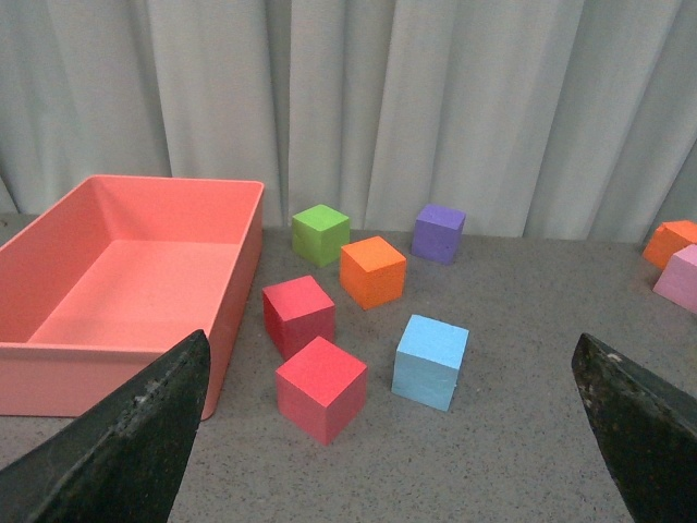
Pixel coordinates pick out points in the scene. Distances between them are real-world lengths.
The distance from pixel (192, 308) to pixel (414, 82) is 411 mm.
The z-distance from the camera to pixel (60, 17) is 540 mm.
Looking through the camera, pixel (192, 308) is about 530 mm away.
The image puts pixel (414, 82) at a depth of 579 mm.
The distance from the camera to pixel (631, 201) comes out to 709 mm.
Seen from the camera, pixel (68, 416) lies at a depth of 392 mm.
